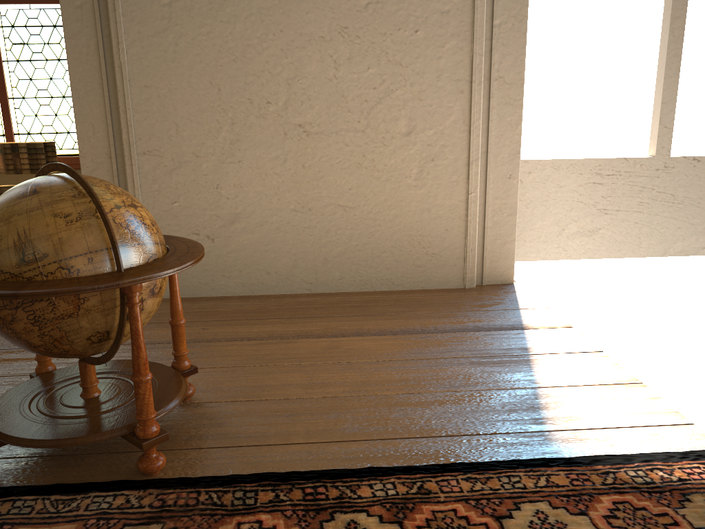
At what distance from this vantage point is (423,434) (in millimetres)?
3223

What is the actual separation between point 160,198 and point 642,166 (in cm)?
512

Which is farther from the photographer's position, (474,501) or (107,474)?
(107,474)

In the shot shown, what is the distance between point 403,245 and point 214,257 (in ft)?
5.84

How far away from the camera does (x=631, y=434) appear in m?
3.19

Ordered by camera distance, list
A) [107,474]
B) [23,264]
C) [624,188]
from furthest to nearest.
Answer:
[624,188], [107,474], [23,264]

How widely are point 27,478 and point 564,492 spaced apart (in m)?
2.48

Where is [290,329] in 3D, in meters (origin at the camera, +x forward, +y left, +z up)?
(4.85, 0.49, -0.42)

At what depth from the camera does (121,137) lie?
17.9ft

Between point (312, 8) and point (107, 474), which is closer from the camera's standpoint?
point (107, 474)

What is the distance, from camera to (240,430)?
3294 millimetres

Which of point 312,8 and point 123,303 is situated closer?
point 123,303

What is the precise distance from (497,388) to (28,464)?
261cm

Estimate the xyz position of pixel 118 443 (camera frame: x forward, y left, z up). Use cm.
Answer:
(319, 122, -87)

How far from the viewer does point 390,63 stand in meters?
5.36

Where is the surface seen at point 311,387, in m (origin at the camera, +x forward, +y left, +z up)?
(3.82, 0.26, -0.69)

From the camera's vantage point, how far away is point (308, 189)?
5.59 metres

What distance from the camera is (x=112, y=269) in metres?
2.72

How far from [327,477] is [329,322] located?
226 centimetres

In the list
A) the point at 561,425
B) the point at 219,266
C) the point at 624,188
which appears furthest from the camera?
the point at 624,188

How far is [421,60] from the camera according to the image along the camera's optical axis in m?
5.37

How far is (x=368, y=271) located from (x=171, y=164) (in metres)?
2.04

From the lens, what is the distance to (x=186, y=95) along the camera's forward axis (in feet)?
17.4
